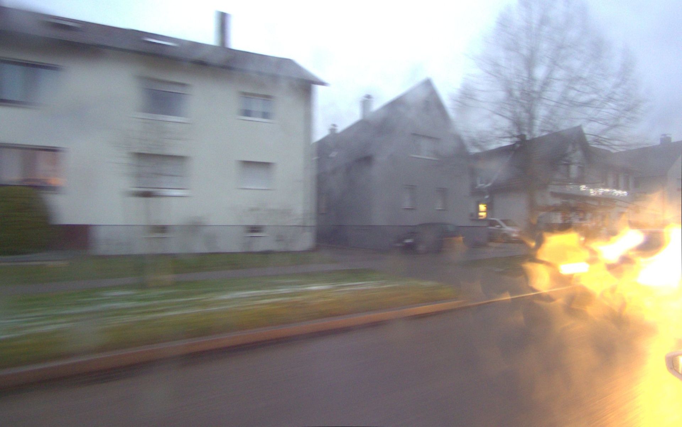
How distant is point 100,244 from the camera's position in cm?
1251

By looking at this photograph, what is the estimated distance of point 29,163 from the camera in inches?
473

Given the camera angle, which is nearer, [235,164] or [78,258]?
[78,258]

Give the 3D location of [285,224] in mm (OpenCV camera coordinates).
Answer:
(-2479, 357, 14887)

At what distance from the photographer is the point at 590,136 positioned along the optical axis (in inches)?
504

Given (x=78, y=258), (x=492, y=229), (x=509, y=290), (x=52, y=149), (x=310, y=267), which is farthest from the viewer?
(x=492, y=229)

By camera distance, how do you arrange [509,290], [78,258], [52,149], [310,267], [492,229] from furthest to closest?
[492,229] > [52,149] > [78,258] > [310,267] > [509,290]

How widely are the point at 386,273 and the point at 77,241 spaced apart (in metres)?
10.9

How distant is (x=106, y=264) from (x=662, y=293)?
513 inches

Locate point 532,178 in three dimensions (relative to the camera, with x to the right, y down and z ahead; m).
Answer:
(7.35, -1.40, 13.61)

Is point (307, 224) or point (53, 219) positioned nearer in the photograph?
point (53, 219)

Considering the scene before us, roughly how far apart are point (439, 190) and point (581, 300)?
13.8m

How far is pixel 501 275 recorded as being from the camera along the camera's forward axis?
9.49 metres

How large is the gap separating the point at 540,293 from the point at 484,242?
14.7 meters

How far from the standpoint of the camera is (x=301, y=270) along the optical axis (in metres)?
9.56

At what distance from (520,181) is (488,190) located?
18385 mm

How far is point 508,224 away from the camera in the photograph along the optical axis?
1030 inches

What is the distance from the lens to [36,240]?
34.4 feet

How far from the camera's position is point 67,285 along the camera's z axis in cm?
894

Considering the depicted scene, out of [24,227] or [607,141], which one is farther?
[607,141]

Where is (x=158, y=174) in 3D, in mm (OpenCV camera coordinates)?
(-3591, -781, 6774)

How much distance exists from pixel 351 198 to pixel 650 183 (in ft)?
132

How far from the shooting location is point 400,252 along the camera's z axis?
50.5ft
